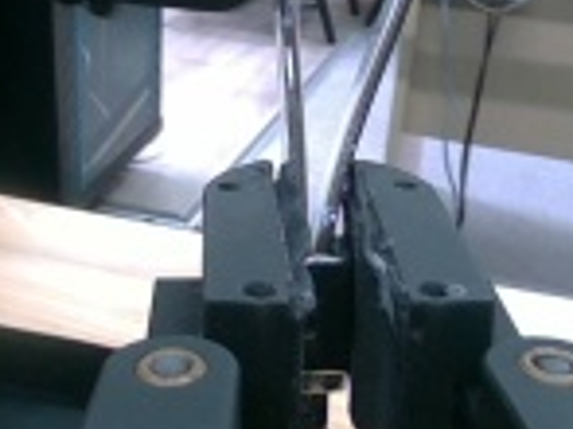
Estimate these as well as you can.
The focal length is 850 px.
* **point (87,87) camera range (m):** 1.67
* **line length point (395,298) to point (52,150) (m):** 1.54
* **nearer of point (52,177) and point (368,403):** point (368,403)
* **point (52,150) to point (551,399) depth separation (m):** 1.48
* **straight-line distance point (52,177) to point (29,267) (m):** 1.19
